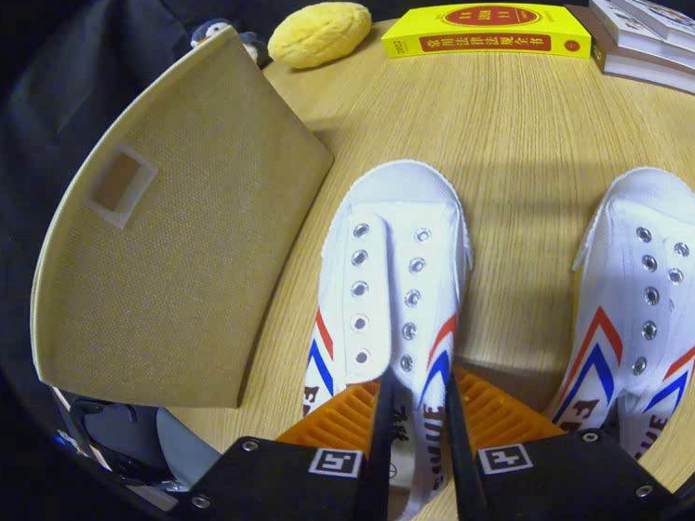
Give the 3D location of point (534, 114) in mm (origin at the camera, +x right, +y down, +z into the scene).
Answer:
(152, -144, 196)

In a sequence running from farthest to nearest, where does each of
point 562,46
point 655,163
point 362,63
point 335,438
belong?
point 362,63, point 562,46, point 655,163, point 335,438

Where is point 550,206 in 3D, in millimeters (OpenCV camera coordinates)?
(130, -40, 163)

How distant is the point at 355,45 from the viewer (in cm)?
35.5

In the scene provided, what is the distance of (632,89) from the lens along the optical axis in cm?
15.3

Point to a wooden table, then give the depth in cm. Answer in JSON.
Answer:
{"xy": [533, 124], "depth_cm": 19.3}

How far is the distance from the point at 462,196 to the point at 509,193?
0.03 metres

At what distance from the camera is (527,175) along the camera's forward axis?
18.0 centimetres

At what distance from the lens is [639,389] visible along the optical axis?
7.0 cm

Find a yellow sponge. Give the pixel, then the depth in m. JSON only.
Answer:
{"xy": [319, 33], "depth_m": 0.316}

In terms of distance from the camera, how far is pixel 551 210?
0.532ft

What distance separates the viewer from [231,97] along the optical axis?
16.2cm

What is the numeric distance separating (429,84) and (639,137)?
22.3 cm

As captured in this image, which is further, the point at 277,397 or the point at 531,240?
the point at 277,397

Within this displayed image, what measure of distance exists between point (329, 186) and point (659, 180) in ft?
0.81

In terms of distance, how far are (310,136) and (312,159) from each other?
23 millimetres

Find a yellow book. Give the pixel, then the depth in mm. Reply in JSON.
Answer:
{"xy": [487, 31], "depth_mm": 226}

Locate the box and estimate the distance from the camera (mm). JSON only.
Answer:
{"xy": [180, 245], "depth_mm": 162}

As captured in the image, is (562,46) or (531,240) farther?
(562,46)

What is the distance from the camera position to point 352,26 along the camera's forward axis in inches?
12.51

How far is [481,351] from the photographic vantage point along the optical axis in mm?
151
